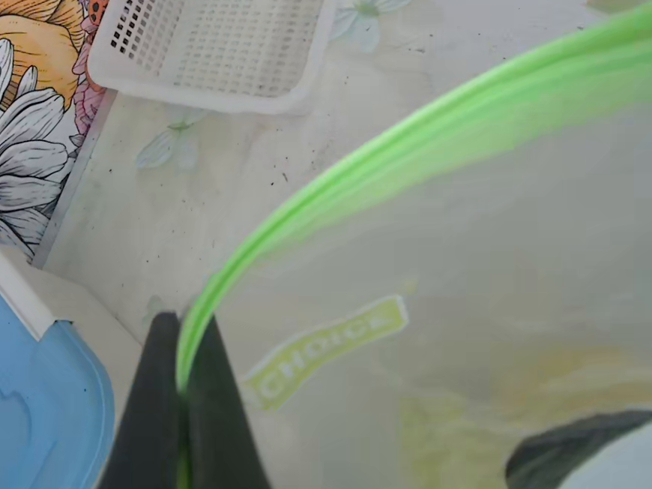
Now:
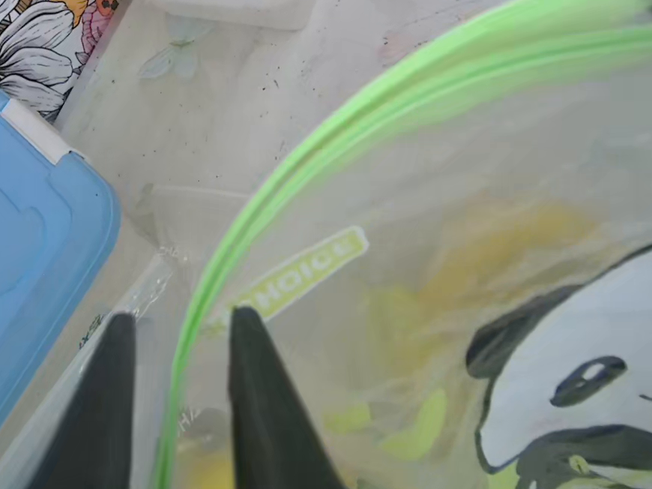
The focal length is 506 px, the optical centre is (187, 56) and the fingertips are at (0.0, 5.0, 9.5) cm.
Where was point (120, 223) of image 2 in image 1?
[113, 419]
